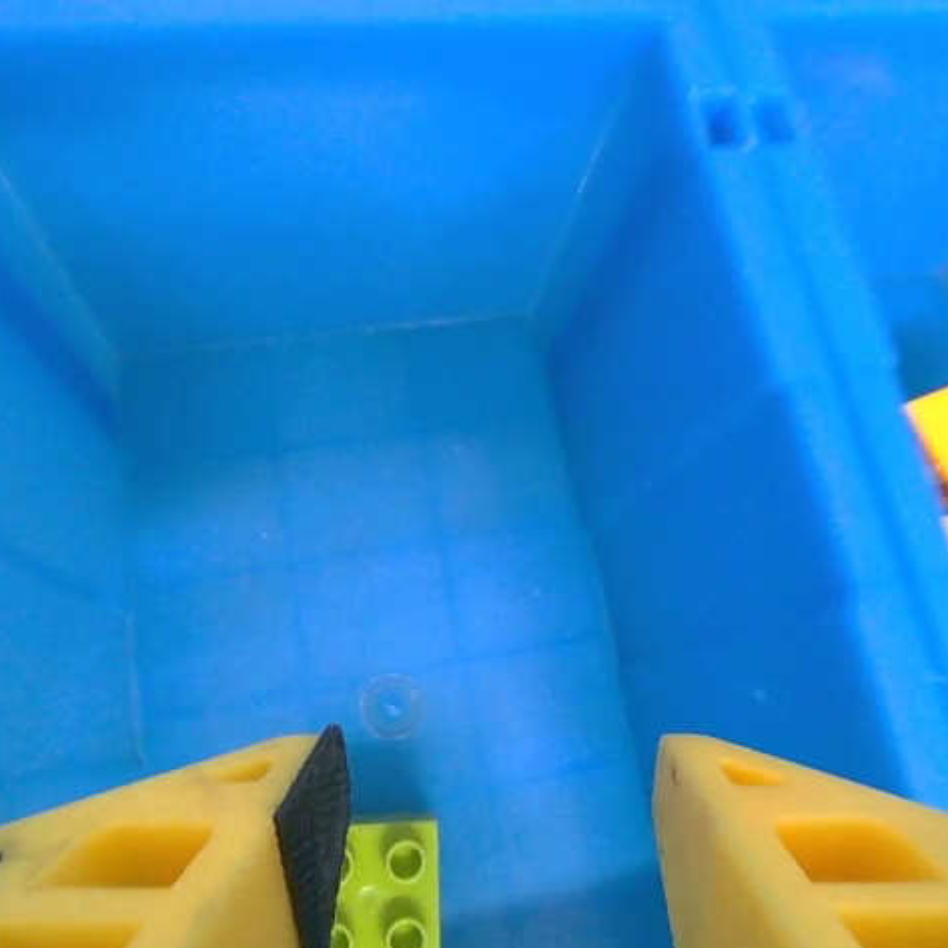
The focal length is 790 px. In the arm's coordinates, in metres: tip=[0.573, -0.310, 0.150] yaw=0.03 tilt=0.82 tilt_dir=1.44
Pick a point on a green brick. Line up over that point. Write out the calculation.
Green brick: pixel (385, 902)
Where the gripper would land: (419, 779)
Offset right in the picture ≈ -0.008 m
Offset up in the picture ≈ -0.027 m
Picture right, in the arm's axes = (cos(yaw), sin(yaw)) = (cos(0.03), sin(0.03)) = (1.000, 0.030)
Picture up, in the arm's axes = (-sin(yaw), cos(yaw)) = (-0.030, 1.000)
Move = offset right * picture right + offset up * picture up = -0.008 * (1.000, 0.030) + (-0.027) * (-0.030, 1.000) = (-0.007, -0.027) m
Goal = tip + move = (0.573, -0.310) + (-0.007, -0.027) = (0.566, -0.337) m
Distance to move = sqrt((-0.007)^2 + (-0.027)^2) = 0.028 m
Lined up to begin with (within 0.02 m)? 0.028 >= 0.02, so no
